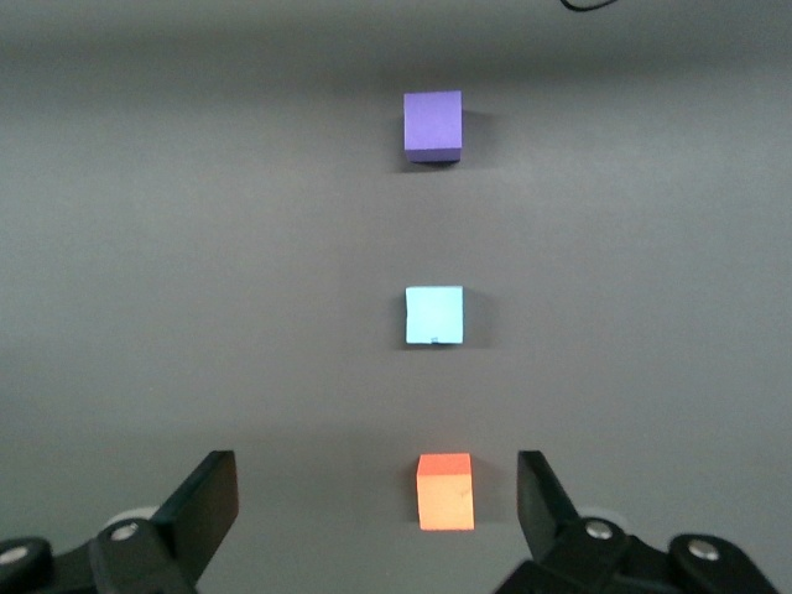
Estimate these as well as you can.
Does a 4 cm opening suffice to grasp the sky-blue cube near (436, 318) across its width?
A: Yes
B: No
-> B
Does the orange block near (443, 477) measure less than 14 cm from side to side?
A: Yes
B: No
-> A
